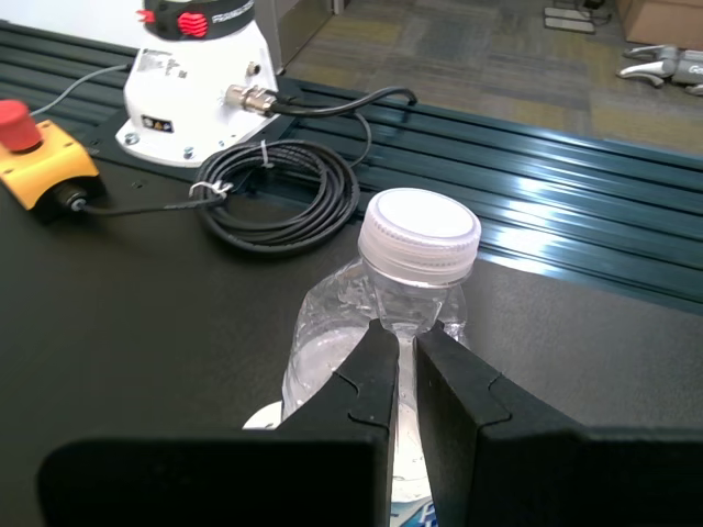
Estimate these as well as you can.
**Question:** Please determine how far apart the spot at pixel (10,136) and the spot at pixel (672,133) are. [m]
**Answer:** 2.643 meters

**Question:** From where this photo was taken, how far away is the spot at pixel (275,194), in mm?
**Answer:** 493 millimeters

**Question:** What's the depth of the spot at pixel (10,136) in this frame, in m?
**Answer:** 0.401 meters

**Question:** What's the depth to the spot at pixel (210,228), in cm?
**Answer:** 41.1 centimeters

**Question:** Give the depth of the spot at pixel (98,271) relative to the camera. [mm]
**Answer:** 402 millimeters

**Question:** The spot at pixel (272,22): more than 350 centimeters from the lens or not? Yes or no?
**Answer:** no

